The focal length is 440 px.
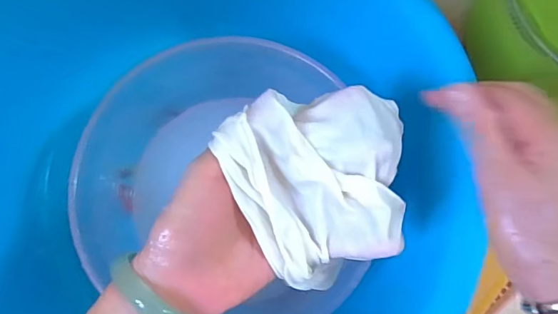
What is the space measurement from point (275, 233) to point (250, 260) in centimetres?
2.2

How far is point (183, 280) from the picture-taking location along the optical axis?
0.234 metres

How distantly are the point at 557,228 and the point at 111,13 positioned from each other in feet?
1.522

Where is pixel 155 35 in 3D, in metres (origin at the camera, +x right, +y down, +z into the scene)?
(-0.146, -0.144, 0.524)

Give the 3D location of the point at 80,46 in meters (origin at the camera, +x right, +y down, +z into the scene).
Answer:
(-0.219, -0.123, 0.489)

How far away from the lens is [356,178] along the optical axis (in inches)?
10.00

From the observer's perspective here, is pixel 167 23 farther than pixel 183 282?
Yes

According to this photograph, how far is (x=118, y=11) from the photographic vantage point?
492mm

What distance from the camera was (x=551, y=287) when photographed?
21.8 centimetres

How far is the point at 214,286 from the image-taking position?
0.243 meters

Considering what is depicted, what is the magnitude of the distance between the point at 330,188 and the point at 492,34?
0.338 m

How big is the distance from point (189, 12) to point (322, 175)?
349 mm

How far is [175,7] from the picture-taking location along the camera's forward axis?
1.690 feet

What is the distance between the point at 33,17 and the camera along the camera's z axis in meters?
0.436

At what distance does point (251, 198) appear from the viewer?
24.7cm

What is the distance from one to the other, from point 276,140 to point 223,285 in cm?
8.6

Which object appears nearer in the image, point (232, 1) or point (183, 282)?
point (183, 282)

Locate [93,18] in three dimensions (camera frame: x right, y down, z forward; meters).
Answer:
(-0.202, -0.150, 0.482)

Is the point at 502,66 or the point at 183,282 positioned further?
the point at 502,66

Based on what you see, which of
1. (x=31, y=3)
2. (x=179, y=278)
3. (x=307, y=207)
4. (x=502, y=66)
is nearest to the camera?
(x=179, y=278)

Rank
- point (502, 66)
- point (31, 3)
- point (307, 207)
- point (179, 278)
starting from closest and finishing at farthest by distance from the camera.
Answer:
point (179, 278) → point (307, 207) → point (31, 3) → point (502, 66)

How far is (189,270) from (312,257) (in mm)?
74

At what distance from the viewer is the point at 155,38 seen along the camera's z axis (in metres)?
0.526
